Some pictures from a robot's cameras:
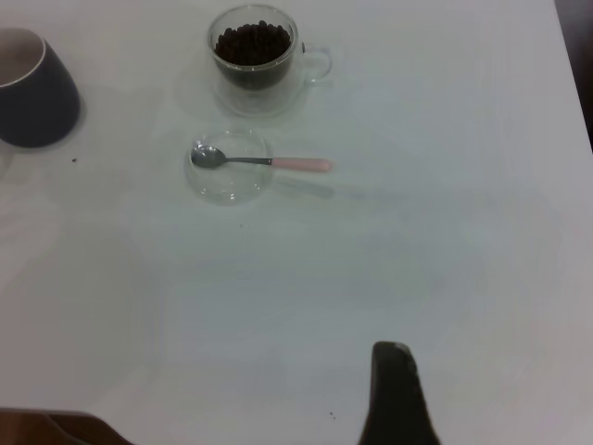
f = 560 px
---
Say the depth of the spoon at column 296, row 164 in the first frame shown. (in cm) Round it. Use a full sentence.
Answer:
The spoon at column 296, row 164 in the first frame shown is at a depth of 54 cm.
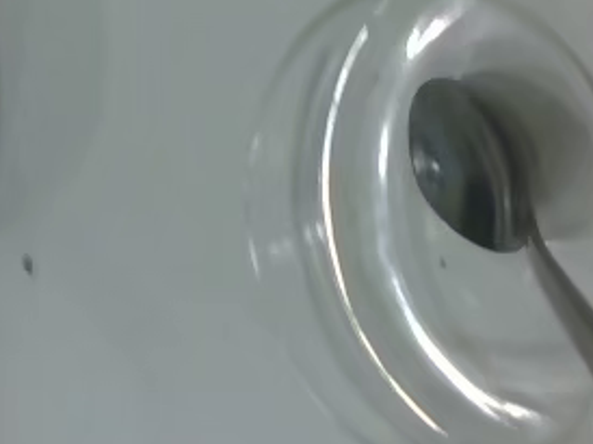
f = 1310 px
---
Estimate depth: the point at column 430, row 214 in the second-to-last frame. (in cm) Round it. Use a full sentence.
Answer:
Relative to the camera, the point at column 430, row 214 in the second-to-last frame sits at a depth of 51 cm.
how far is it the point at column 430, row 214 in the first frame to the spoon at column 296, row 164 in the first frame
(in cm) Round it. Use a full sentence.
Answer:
Between the point at column 430, row 214 in the first frame and the spoon at column 296, row 164 in the first frame, the distance is 13 cm.
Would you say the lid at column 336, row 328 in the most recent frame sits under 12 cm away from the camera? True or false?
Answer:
False
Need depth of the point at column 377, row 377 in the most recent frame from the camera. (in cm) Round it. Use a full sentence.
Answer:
From the look of it, the point at column 377, row 377 in the most recent frame is 23 cm from the camera.
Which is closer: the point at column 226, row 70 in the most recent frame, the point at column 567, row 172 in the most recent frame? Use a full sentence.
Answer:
Between the point at column 226, row 70 in the most recent frame and the point at column 567, row 172 in the most recent frame, the lens is nearest to the point at column 567, row 172 in the most recent frame.
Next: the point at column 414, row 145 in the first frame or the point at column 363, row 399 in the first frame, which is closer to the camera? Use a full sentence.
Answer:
Comparing how far the point at column 414, row 145 in the first frame and the point at column 363, row 399 in the first frame are from the camera, the nearer is the point at column 363, row 399 in the first frame.
